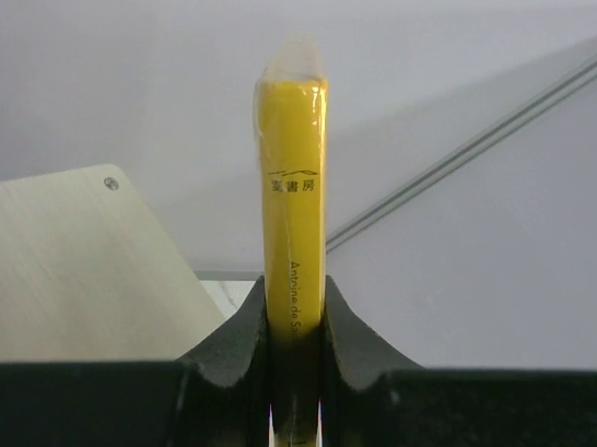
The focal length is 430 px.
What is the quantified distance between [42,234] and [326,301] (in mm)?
247

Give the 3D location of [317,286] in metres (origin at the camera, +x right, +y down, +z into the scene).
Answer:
(0.004, 0.015, 0.099)

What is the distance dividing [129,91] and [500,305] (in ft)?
2.362

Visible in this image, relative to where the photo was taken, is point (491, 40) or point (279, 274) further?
point (491, 40)

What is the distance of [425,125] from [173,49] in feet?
1.501

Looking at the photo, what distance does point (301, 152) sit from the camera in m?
0.085

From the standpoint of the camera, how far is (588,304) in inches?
28.11

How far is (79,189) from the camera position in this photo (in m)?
0.321

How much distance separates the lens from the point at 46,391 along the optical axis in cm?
3.3

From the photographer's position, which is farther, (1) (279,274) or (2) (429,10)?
(2) (429,10)

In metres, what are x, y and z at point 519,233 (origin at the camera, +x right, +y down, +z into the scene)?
(0.410, 0.018, 0.787)

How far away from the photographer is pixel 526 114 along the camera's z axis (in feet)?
2.526

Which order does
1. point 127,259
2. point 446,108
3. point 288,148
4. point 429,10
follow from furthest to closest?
point 446,108 → point 429,10 → point 127,259 → point 288,148

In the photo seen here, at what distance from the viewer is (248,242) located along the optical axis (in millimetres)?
864

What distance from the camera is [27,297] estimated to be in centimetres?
25.3

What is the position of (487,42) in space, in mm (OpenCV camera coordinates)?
(253, -243, 569)

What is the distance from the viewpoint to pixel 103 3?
34.1cm

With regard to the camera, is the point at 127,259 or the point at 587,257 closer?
the point at 127,259

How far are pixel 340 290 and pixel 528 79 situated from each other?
0.570 meters

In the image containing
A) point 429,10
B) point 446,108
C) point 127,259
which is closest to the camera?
point 127,259

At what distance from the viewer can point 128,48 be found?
38.5 centimetres

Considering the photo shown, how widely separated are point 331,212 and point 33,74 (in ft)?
2.022

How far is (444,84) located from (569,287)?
0.420 m
